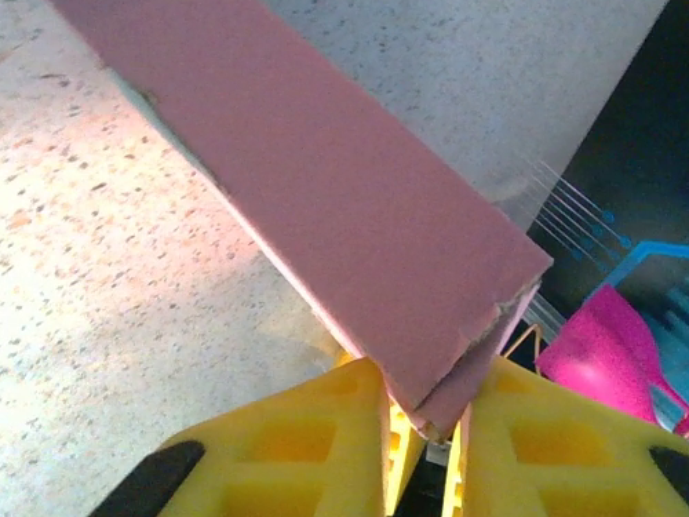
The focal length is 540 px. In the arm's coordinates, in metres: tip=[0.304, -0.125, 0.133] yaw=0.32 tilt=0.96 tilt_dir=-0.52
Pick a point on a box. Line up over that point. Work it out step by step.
Box: at (292, 164)
Going straight down, the gripper lands at: (79, 0)
Offset right in the picture: about 0.008 m
Offset up in the picture: about 0.021 m, ignoring height (the point only appears below the landing spot because of the viewpoint)
Picture right, in the arm's axes = (cos(yaw), sin(yaw)) = (cos(0.32), sin(0.32)) = (0.949, 0.315)
Picture up, in the arm's axes = (-sin(yaw), cos(yaw)) = (-0.315, 0.949)
Move = offset right * picture right + offset up * picture up = 0.008 * (0.949, 0.315) + 0.021 * (-0.315, 0.949) = (0.001, 0.022) m
Target = tip + move = (0.304, -0.125) + (0.001, 0.022) = (0.305, -0.103) m
Distance to move = sqrt(0.001^2 + 0.022^2) = 0.022 m
Already lined up (within 0.02 m)? 0.022 >= 0.02, so no
